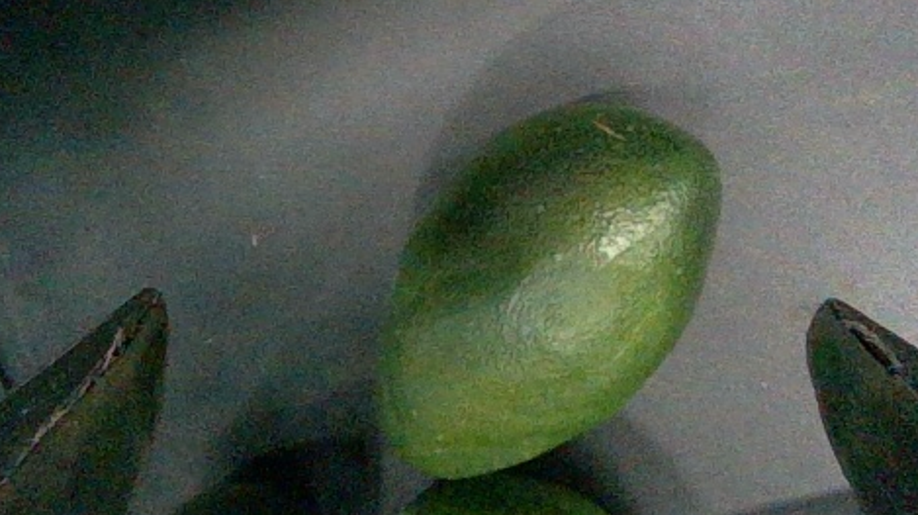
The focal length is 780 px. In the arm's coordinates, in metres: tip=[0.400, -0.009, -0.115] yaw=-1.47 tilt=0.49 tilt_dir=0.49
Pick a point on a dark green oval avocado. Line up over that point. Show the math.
Dark green oval avocado: at (550, 286)
Going straight down, the gripper lands at: (509, 263)
Error right in the picture ≈ 0.008 m
Error up in the picture ≈ -0.003 m
Picture right, in the arm's axes = (cos(yaw), sin(yaw)) = (cos(-1.47), sin(-1.47)) = (0.101, -0.995)
Picture up, in the arm's axes = (-sin(yaw), cos(yaw)) = (0.995, 0.101)
Move = error right × picture right + error up × picture up = 0.008 × (0.101, -0.995) + (-0.003) × (0.995, 0.101) = (-0.002, -0.008) m
Goal = tip + move = (0.400, -0.009) + (-0.002, -0.008) = (0.398, -0.017) m
Length of the move = √((-0.002)² + (-0.008)²) = 0.008 m
Lined up before the move (within 0.02 m)? 0.008 < 0.02, so yes
